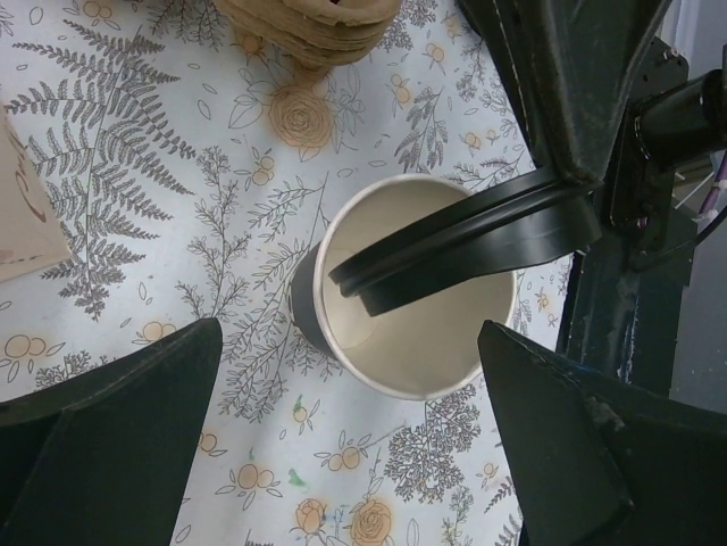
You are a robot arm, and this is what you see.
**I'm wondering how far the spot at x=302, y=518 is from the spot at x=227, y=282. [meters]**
0.141m

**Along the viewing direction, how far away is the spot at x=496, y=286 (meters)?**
0.194m

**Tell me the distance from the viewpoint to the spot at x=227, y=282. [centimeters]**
25.1cm

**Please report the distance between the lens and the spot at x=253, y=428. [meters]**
0.248m

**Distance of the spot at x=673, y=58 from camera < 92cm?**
yes

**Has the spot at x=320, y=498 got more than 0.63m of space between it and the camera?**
no

